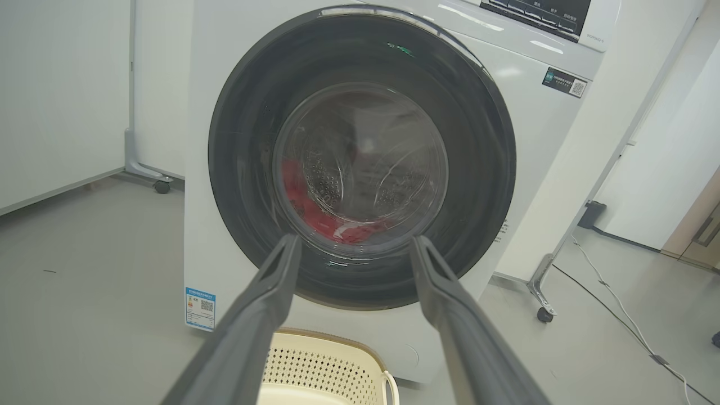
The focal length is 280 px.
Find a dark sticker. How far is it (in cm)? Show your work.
Pixel: (563, 82)
Opposite edges: (545, 75), (584, 90)
Apparent size = sqrt((584 - 545)**2 + (90 - 75)**2) = 42 px
Actual size ~ 5.8 cm
Distance = focal length * actual size / apparent size = 280 * 5.8 / 42 = 38.7 cm
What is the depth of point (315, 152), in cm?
46.3
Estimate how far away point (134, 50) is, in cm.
88.1
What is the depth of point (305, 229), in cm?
49.0
